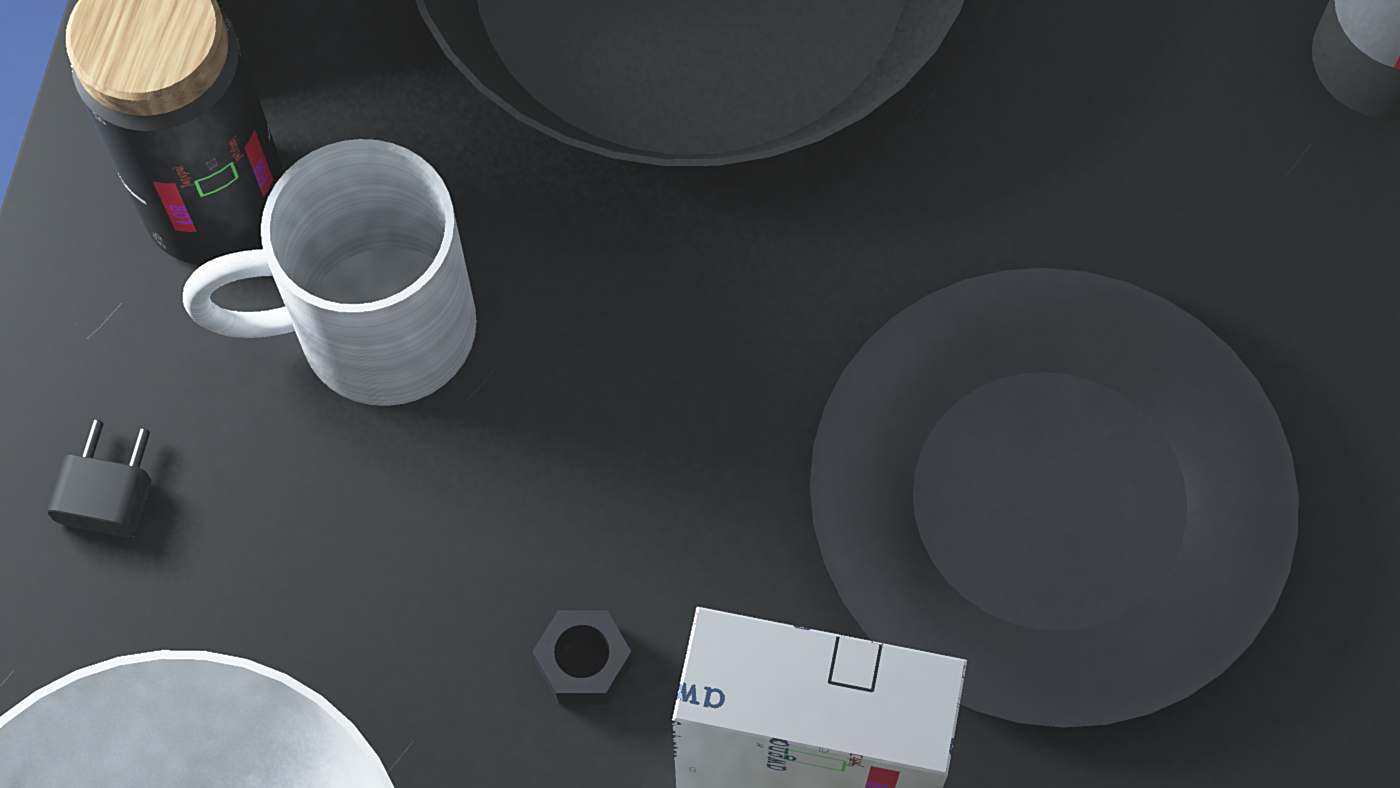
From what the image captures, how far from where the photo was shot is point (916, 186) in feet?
3.223

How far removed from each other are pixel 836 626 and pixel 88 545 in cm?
29.2

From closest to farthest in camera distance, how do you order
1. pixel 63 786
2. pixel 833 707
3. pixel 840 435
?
pixel 833 707 → pixel 63 786 → pixel 840 435

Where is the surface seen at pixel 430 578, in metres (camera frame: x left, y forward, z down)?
(0.104, 0.919, 0.071)

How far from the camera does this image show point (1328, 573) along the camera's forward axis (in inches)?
36.16

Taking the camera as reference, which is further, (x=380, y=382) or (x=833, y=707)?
(x=380, y=382)

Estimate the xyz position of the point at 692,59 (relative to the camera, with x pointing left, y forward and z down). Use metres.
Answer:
(0.003, 1.001, -0.141)

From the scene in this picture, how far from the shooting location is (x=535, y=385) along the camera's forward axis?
3.115ft

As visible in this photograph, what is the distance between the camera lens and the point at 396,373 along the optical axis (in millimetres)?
919

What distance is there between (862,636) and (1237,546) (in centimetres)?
14.8

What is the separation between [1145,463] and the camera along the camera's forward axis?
0.932 m

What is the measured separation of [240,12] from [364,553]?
0.251 meters

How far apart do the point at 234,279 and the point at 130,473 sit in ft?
0.303

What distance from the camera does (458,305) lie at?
91.3cm

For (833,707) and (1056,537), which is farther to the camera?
(1056,537)

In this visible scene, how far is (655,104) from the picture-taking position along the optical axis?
0.993 metres

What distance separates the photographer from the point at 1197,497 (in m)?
0.924
